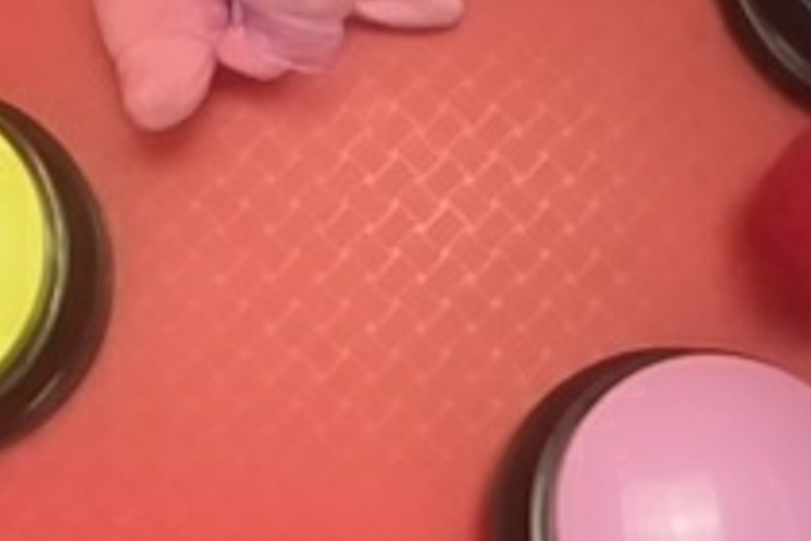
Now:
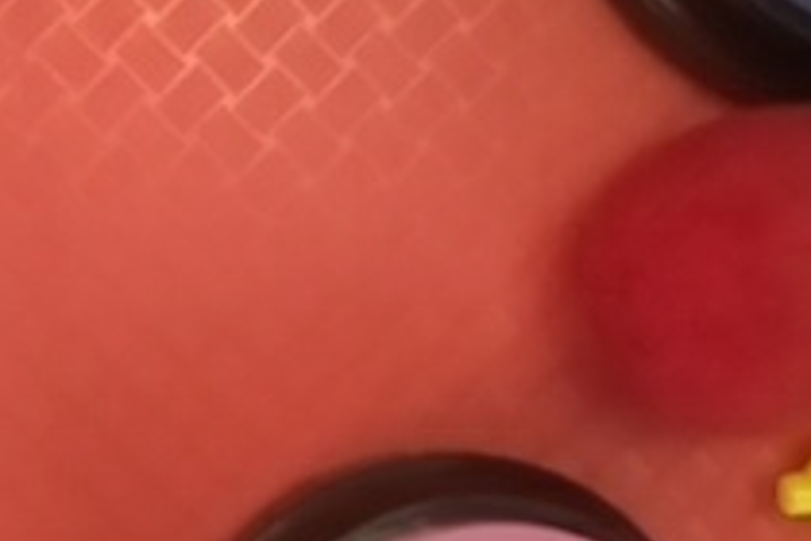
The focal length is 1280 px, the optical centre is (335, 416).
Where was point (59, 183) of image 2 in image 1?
[411, 182]
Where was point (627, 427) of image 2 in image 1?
[793, 341]
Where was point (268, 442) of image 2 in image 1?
[547, 350]
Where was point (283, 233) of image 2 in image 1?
[554, 213]
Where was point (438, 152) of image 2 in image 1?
[651, 161]
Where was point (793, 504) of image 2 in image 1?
out of view
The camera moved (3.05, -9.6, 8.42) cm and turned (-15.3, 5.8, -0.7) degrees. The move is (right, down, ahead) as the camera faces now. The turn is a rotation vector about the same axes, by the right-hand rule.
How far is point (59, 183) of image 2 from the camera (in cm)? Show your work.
In image 1: (411, 182)
Lens distortion: small
Corrected for the turn = (411, 182) rotated by (15.3, -5.8, 0.7) degrees = (287, -198)
Parallax in y = -198 - 183 = -381 px
Pixels from centre = -198 - 416 = -614 px
Depth = (focal length × move down - pixels from centre × move ahead) / parallax = (1280 × (-9.6) - (-614) × 8.42) / (-381) = (-12288 - (-5169.88)) / (-381) = -7118.12 / (-381) = 18.7 cm
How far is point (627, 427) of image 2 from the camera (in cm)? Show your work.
In image 1: (793, 341)
Lens distortion: small
Corrected for the turn = (793, 341) rotated by (15.3, -5.8, 0.7) degrees = (673, -3)
Parallax in y = -3 - 427 = -430 px
Pixels from centre = -3 - 416 = -419 px
Depth = (focal length × move down - pixels from centre × move ahead) / parallax = (1280 × (-9.6) - (-419) × 8.42) / (-430) = (-12288 - (-3527.98)) / (-430) = -8760.02 / (-430) = 20.4 cm
